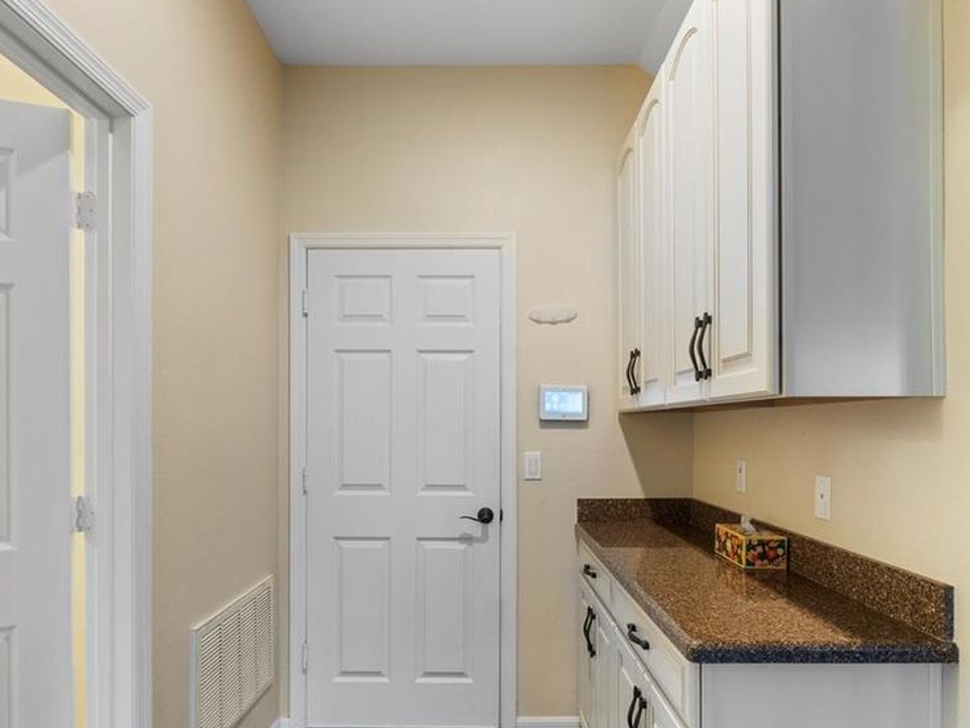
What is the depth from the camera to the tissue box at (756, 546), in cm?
186.2
